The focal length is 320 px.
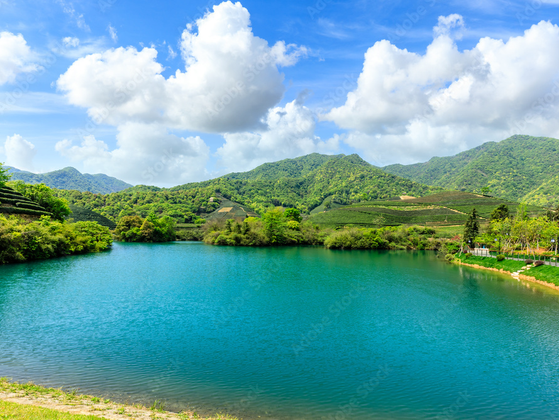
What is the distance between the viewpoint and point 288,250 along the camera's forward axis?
73934 millimetres

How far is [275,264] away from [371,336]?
30.4m

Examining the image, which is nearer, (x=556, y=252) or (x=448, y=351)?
(x=448, y=351)

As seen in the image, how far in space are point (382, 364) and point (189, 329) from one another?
35.3 feet

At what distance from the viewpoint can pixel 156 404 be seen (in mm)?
10472

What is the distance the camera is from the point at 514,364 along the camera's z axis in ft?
49.0

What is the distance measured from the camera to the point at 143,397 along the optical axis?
36.0ft

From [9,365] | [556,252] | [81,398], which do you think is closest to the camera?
[81,398]

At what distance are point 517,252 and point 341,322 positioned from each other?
45160 mm

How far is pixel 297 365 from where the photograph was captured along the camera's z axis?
14.3 meters

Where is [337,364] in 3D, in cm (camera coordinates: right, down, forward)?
(264, 701, 1452)

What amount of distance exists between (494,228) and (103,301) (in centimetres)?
5803

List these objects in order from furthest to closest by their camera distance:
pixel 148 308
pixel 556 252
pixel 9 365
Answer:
pixel 556 252 → pixel 148 308 → pixel 9 365

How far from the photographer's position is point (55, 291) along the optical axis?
26.5 metres

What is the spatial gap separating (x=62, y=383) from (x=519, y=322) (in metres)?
25.7

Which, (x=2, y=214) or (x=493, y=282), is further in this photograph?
(x=2, y=214)

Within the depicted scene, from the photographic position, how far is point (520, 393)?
12287 mm

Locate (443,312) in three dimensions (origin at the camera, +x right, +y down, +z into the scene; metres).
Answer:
(12.17, 7.59, 23.87)

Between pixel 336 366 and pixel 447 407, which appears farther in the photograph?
pixel 336 366

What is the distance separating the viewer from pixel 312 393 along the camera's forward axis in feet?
38.9

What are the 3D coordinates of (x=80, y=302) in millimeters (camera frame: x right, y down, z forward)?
(-14661, 6823, 23571)

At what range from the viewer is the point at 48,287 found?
91.8ft

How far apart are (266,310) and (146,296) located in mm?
10499
